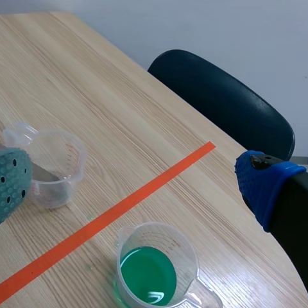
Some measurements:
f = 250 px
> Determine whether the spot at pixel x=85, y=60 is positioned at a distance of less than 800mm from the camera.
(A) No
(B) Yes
B
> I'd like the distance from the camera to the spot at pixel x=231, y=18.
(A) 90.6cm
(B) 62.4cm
A
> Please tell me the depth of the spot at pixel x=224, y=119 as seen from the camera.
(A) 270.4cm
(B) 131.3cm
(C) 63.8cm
C
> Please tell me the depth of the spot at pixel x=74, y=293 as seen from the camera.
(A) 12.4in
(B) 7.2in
A
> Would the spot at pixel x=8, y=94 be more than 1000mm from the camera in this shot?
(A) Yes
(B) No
B
